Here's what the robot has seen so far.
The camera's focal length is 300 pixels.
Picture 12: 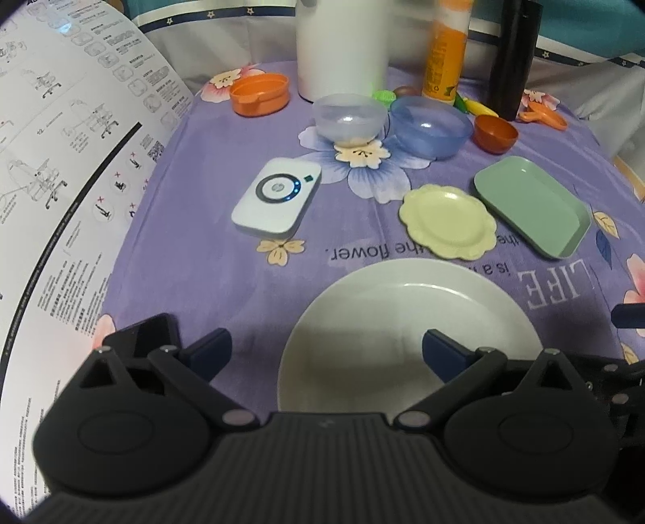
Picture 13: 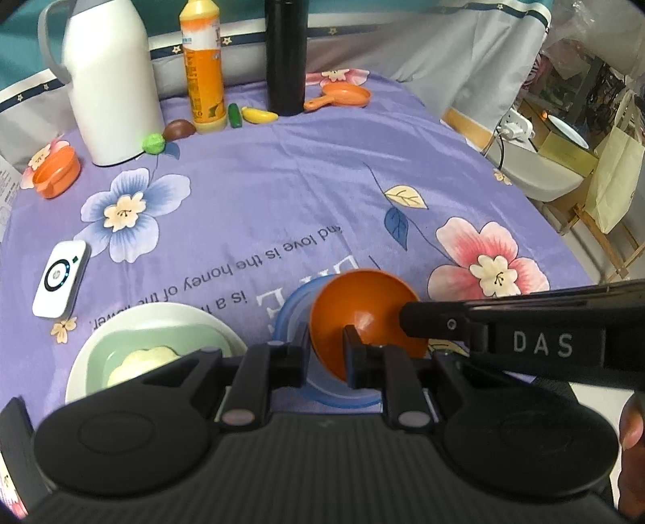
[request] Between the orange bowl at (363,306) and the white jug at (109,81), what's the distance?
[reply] 42.2cm
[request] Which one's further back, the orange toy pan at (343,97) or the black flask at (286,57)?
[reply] the orange toy pan
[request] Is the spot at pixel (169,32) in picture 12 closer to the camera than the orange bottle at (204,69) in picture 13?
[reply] no
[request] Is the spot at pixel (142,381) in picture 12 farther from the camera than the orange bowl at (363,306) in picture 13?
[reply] no
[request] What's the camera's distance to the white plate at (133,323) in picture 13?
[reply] 21.7cm
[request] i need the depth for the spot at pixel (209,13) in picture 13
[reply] 26.6cm
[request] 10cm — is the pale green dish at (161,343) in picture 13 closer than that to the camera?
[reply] no
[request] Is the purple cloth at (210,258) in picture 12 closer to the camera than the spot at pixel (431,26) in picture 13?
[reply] yes
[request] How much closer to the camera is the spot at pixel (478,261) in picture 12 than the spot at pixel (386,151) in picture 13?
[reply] 16.9cm
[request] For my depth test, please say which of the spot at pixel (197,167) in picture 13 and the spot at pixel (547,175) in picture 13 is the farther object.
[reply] the spot at pixel (547,175) in picture 13
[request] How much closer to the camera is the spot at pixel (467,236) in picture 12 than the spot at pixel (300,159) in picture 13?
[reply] 13.0cm
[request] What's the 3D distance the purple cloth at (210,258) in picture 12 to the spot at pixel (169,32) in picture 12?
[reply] 52.7cm
